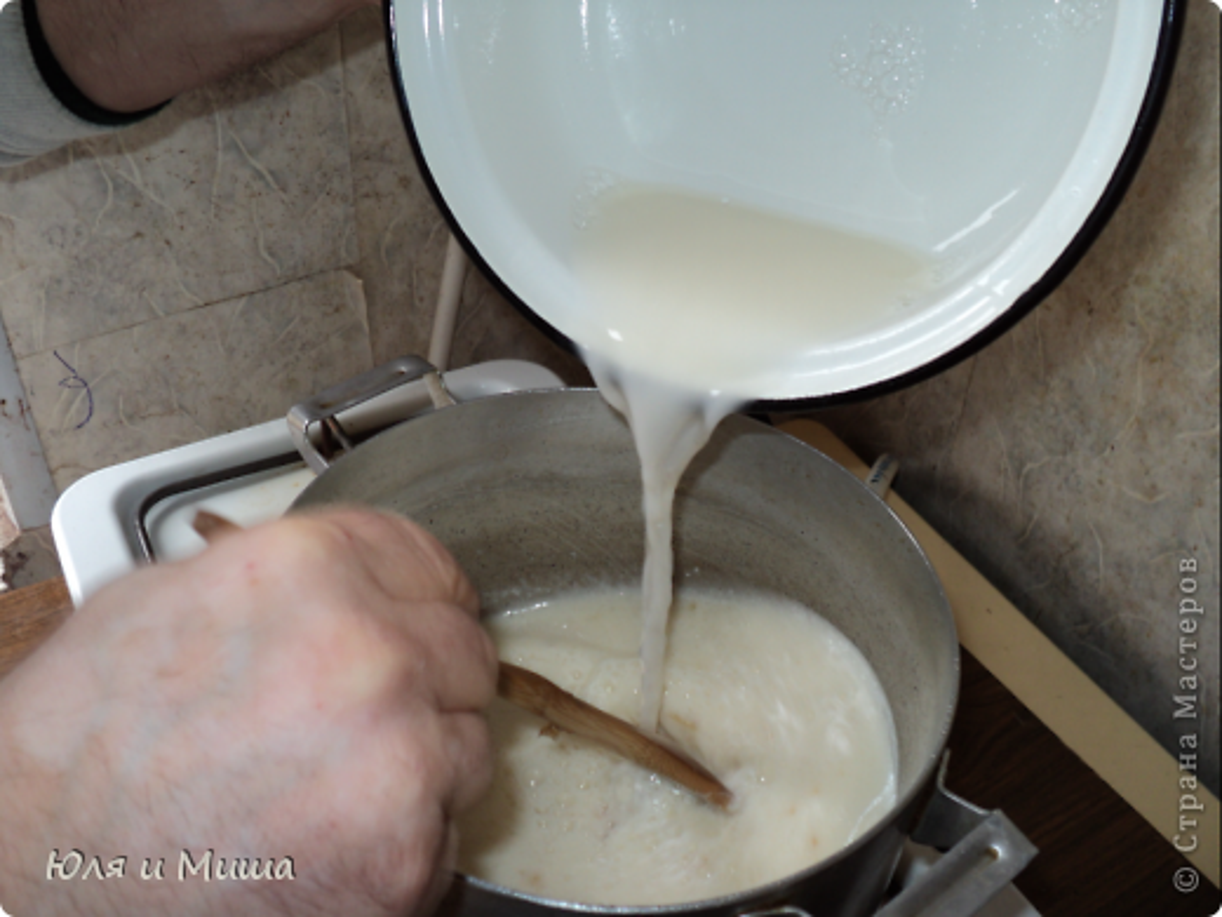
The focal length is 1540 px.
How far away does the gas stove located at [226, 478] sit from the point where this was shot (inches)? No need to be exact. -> 26
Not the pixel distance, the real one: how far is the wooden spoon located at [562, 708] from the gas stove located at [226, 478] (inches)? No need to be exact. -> 7
